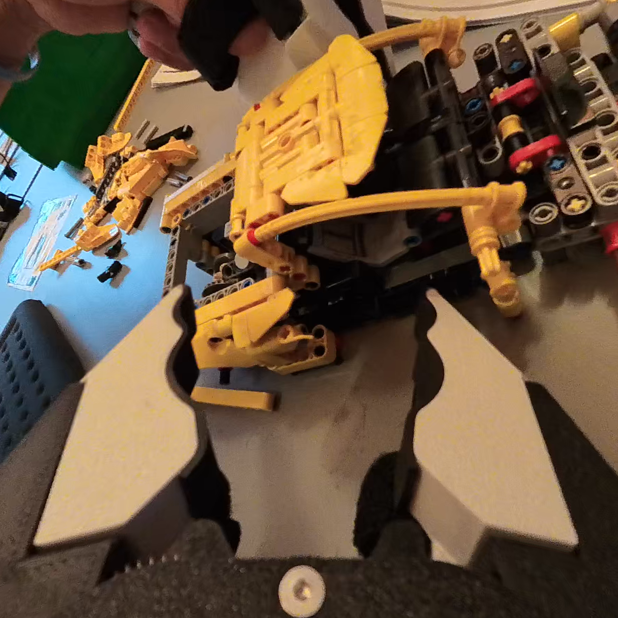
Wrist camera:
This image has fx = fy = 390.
What's nearer the camera in this picture, the loose yellow beam seen at 233,398 or the panel seen at 312,134?
a: the loose yellow beam
b: the panel
-> b
From this vantage point, how far off is the model seen at 546,144?
a: 0.05 m
b: 0.08 m
c: 0.12 m
-> c
Can you tell if the point at 475,542 is closer to the camera than the point at 243,503?
a: Yes
b: No
-> a
the depth at the point at 613,226?
a: 0.07 m
b: 0.11 m
c: 0.17 m
d: 0.04 m
-> b
Does the point at 338,31 lie beyond 0.2 m of the camera?
a: No
b: Yes
-> a
From this vantage point, how far off is the point at 152,478?
a: 0.09 m
b: 0.07 m
-> b
